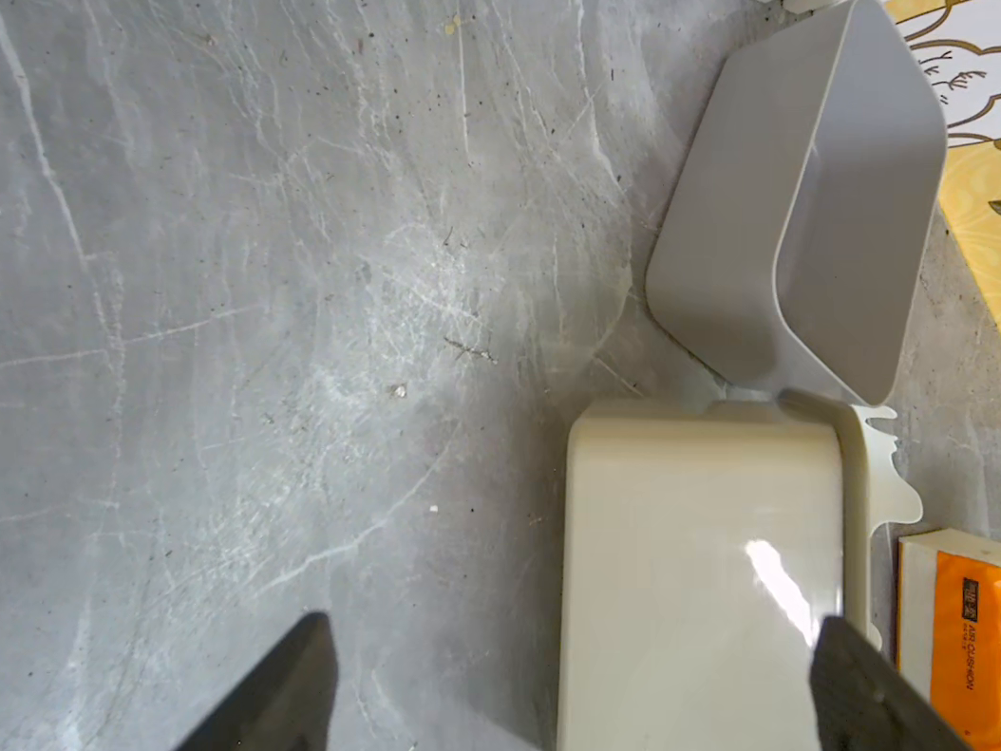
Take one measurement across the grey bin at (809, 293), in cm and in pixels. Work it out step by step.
True size ≈ 15.0 cm
Opposite edges: (685, 164), (928, 221)
Size in the image = sqrt((928 - 685)^2 + (221 - 164)^2) = 250 px
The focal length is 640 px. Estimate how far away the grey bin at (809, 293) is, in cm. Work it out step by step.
Distance = focal length * true size / size in the image = 640 * 15.0 / 250 = 38.4 cm
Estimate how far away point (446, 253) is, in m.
0.279
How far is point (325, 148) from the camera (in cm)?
24.9
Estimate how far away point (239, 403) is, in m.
0.228
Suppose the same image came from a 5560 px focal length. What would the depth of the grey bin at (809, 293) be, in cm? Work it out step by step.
Distance = focal length * true size / size in the image = 5560 * 15.0 / 250 = 333.6 cm
